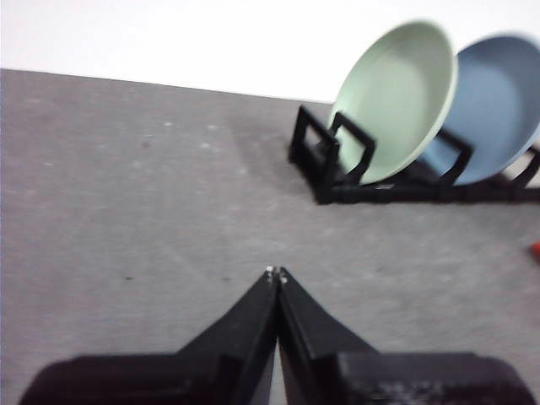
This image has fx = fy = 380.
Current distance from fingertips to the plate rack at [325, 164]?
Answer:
0.315 metres
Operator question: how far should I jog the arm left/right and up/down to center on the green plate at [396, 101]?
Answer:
0.148 metres to the right / 0.023 metres up
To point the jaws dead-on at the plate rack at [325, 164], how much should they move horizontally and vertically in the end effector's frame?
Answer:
0.056 metres to the right / 0.040 metres down
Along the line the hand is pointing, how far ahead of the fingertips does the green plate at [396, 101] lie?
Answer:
0.369 metres
